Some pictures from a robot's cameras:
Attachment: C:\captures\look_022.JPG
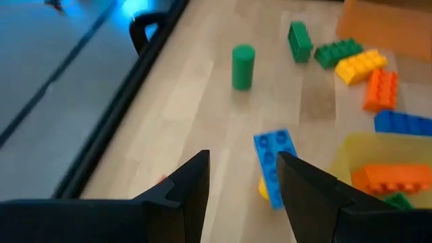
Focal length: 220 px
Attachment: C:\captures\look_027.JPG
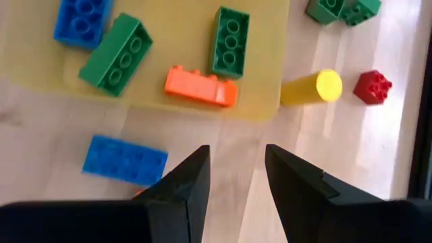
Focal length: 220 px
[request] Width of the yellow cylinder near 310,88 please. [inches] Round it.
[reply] 1 inch
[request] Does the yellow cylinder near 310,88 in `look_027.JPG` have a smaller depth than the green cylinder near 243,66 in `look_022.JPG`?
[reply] yes
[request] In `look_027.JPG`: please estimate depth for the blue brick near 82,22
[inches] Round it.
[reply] 7 inches
